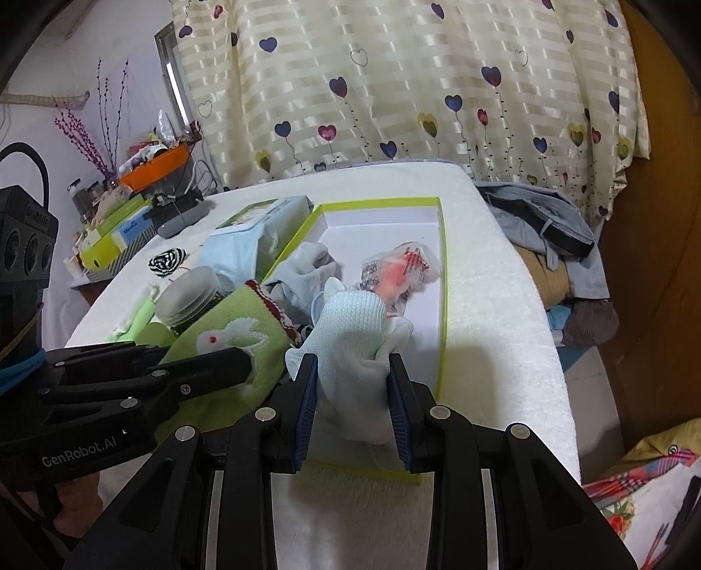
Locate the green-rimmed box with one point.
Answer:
(442, 280)

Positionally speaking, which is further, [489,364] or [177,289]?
[177,289]

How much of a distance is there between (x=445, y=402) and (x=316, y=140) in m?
0.725

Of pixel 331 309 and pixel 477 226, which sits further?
pixel 477 226

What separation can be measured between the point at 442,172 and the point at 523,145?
16.25 inches

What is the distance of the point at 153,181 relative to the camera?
0.675m

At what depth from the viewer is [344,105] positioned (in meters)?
0.615

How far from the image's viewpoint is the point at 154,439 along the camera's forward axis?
6.6cm

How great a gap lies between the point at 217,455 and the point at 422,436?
2.38 inches

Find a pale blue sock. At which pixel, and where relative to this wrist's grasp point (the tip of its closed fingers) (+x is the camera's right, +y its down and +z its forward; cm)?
(351, 347), offset (0.0, -1.5, -2.0)

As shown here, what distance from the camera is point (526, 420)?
4.94 inches

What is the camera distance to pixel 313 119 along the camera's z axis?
0.626 metres

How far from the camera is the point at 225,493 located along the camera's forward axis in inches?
1.77

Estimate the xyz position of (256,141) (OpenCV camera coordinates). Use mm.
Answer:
(-264, -435, 650)

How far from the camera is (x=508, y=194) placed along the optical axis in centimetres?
53.3

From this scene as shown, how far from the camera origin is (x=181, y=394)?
0.305 ft

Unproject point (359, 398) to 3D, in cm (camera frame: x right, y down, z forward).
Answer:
(0.4, 4.2, 10.3)
